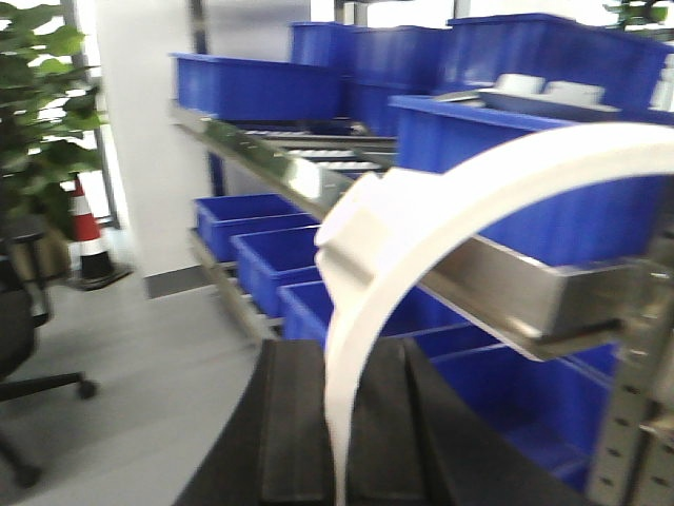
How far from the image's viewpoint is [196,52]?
1881 mm

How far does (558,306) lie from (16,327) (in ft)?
4.550

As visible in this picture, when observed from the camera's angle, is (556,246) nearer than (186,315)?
Yes

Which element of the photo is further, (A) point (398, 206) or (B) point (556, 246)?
(B) point (556, 246)

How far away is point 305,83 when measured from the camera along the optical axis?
1.564 meters

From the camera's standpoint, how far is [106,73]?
6.618ft

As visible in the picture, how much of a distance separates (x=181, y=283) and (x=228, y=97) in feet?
4.098

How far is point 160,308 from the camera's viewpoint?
2396mm

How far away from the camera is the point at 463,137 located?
0.711 m

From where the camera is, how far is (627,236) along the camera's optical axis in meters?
0.639

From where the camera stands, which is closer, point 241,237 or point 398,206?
point 398,206

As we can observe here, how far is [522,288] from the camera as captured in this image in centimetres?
63.2

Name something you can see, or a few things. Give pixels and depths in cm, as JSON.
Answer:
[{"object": "pipe", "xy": [506, 175], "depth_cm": 8.1}]

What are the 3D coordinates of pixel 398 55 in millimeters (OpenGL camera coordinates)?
(161, 459, -1328)

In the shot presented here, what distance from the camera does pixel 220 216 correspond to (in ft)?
6.579

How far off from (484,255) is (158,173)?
1845mm

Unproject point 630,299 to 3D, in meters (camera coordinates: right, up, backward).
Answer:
(0.366, -0.079, -0.652)

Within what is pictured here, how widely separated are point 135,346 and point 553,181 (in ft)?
7.423
